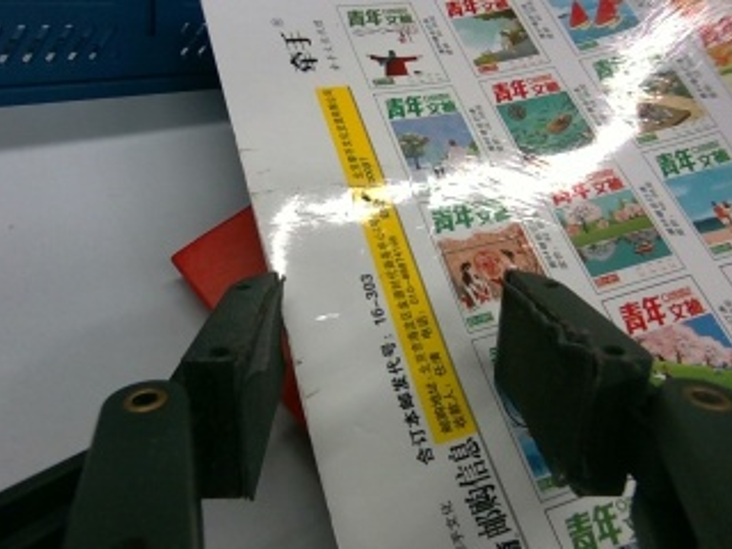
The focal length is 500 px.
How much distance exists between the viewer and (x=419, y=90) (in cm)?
14.1

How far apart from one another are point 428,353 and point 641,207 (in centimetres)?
8.0

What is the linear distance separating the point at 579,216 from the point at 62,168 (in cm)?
15.1

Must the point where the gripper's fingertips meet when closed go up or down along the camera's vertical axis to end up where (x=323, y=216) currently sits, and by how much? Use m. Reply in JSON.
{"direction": "up", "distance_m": 0.021}

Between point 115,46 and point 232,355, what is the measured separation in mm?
139

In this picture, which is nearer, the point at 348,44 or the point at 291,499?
the point at 291,499

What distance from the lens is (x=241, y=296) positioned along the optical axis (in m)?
0.09

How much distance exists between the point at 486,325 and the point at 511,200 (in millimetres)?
37

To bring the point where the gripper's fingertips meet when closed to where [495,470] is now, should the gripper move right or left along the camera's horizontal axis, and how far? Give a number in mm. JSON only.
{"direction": "right", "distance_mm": 19}

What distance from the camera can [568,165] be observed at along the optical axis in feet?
0.46

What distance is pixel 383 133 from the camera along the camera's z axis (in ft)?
0.43

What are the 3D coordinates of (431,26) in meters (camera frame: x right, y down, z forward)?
(0.020, -0.077, 0.154)

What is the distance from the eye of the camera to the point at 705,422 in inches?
2.41

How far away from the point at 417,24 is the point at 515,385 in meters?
0.12

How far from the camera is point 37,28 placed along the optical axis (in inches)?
5.63

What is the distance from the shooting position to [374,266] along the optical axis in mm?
112

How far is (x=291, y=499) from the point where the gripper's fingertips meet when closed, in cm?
5.0

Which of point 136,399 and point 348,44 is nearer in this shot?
point 136,399

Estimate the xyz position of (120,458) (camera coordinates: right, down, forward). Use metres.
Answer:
(-0.027, 0.020, 0.054)

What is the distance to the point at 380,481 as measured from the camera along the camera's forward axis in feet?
0.31

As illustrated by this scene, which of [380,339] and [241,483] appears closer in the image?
[241,483]

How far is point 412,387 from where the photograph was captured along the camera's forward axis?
0.330 feet

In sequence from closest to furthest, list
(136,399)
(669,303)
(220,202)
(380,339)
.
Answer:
(136,399) → (380,339) → (669,303) → (220,202)

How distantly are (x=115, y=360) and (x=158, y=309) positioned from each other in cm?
1.7

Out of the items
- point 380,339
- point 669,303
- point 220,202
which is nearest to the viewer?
point 380,339

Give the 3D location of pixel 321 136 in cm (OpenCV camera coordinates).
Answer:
(-1.1, -3.5, 12.7)

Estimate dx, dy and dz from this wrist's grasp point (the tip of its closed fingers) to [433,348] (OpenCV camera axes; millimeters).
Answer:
(8, 8, -8)
